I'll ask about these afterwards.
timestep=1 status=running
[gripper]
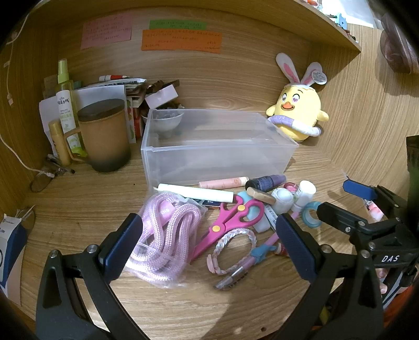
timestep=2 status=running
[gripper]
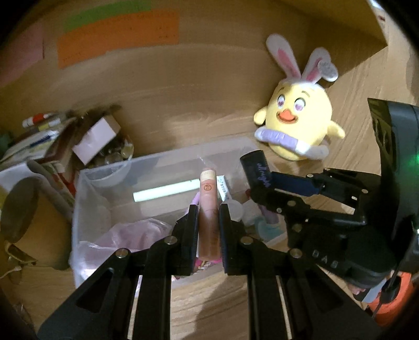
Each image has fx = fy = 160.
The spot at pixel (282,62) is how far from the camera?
It's 10.2 inches away.
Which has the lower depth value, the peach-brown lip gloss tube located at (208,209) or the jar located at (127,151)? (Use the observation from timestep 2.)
It looks like the peach-brown lip gloss tube is nearer.
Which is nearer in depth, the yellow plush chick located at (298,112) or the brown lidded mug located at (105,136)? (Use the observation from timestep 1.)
I'd say the brown lidded mug.
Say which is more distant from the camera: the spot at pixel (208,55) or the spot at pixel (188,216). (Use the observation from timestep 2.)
The spot at pixel (208,55) is further away.
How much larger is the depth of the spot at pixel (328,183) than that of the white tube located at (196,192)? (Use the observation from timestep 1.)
3.1 inches.
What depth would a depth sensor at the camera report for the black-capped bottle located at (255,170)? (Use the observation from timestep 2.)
It's about 5.9 inches away.
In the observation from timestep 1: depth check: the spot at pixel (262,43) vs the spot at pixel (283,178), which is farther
I think the spot at pixel (262,43).
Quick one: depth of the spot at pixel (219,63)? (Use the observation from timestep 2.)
Its depth is about 9.9 inches.
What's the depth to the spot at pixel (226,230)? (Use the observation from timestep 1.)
That's 7.1 inches.
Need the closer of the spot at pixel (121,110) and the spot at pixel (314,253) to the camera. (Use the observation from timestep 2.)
I'd say the spot at pixel (314,253).
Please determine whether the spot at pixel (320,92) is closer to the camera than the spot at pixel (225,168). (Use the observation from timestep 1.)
no
